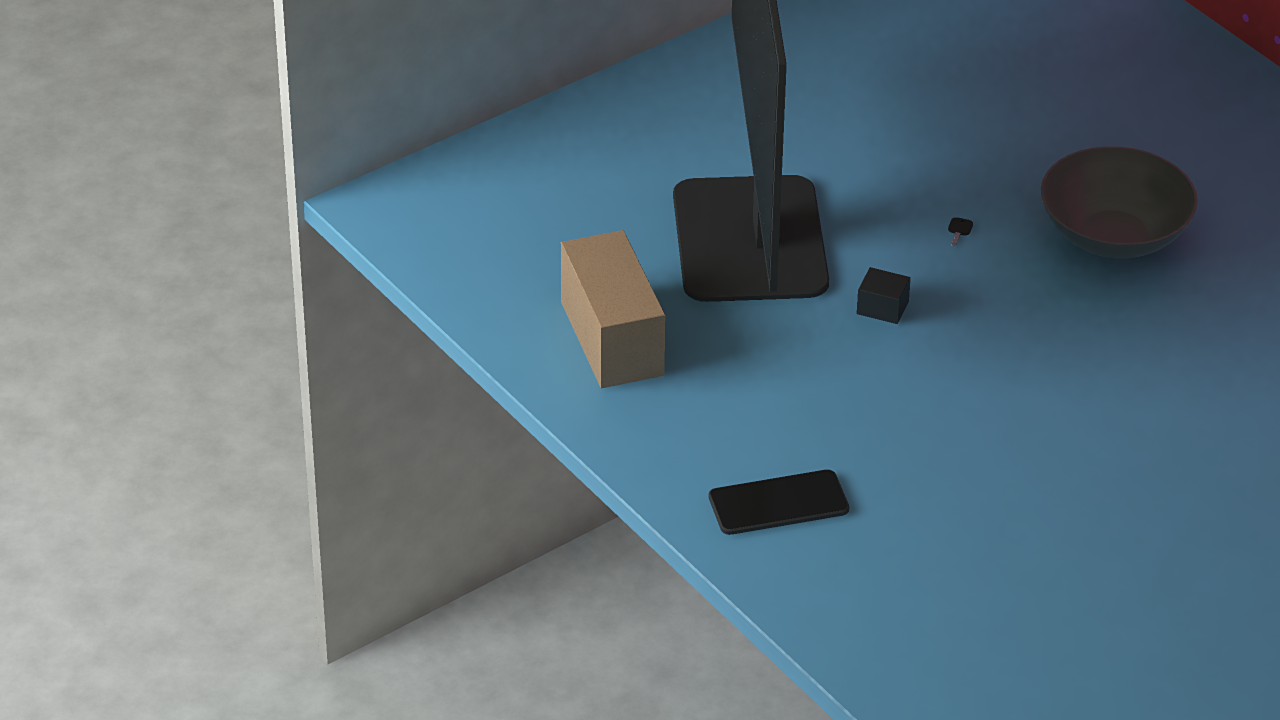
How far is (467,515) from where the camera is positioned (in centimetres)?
499.5

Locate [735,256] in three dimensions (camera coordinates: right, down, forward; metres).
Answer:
(0.112, -0.121, 4.383)

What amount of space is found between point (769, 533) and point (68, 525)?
4.808 ft

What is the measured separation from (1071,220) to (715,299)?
448 mm

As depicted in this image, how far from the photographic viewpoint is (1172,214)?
14.533ft

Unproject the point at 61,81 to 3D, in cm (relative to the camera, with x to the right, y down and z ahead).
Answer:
(-91.6, -44.1, 593.7)

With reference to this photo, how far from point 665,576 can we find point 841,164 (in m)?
0.819

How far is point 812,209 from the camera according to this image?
14.597 feet

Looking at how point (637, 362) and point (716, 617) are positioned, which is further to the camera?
point (716, 617)

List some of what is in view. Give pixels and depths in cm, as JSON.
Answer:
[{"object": "bowl", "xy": [1118, 200], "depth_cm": 447.0}, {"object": "phone", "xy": [778, 502], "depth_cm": 407.5}]

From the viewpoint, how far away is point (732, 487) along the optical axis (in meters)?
4.092

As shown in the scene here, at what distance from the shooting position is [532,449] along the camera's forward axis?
5003 mm

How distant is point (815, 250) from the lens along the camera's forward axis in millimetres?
4392

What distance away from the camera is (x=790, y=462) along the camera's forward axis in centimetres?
413.5

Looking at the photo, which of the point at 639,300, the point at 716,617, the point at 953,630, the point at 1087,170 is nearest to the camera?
the point at 953,630

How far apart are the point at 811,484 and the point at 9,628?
4.636ft

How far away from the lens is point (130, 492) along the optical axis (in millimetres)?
5233

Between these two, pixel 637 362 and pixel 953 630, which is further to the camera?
pixel 637 362
